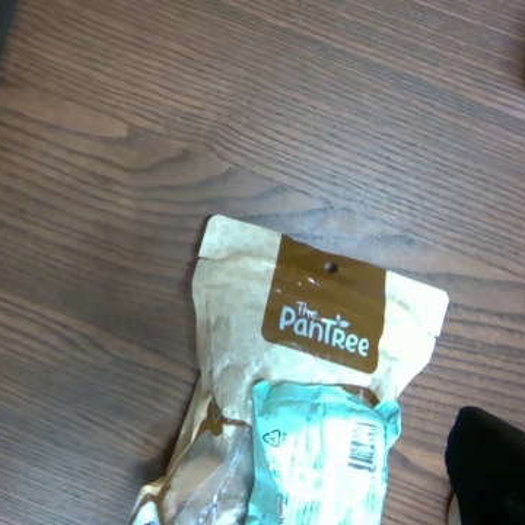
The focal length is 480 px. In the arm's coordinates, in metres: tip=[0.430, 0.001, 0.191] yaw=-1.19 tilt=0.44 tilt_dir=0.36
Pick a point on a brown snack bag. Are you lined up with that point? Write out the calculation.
Brown snack bag: at (311, 318)
Going straight down, the gripper lands at: (201, 320)
Error right in the picture ≈ 0.060 m
Error up in the picture ≈ 0.003 m
Picture right, in the arm's axes = (cos(yaw), sin(yaw)) = (cos(-1.19), sin(-1.19)) = (0.372, -0.928)
Picture up, in the arm's axes = (-sin(yaw), cos(yaw)) = (0.928, 0.372)
Move = error right * picture right + error up * picture up = 0.060 * (0.372, -0.928) + 0.003 * (0.928, 0.372) = (0.025, -0.055) m
Goal = tip + move = (0.430, 0.001) + (0.025, -0.055) = (0.455, -0.054) m
Length of the move = sqrt(0.025^2 + (-0.055)^2) = 0.060 m
Lined up (within 0.02 m)? 0.060 >= 0.02, so no
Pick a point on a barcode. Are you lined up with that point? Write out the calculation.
Barcode: at (362, 452)
Going straight down, the gripper lands at: (201, 320)
Error right in the picture ≈ 0.082 m
Error up in the picture ≈ -0.062 m
Picture right, in the arm's axes = (cos(yaw), sin(yaw)) = (cos(-1.19), sin(-1.19)) = (0.372, -0.928)
Picture up, in the arm's axes = (-sin(yaw), cos(yaw)) = (0.928, 0.372)
Move = error right * picture right + error up * picture up = 0.082 * (0.372, -0.928) + (-0.062) * (0.928, 0.372) = (-0.027, -0.099) m
Goal = tip + move = (0.430, 0.001) + (-0.027, -0.099) = (0.403, -0.098) m
Length of the move = sqrt((-0.027)^2 + (-0.099)^2) = 0.103 m
Lined up (within 0.02 m)? 0.103 >= 0.02, so no
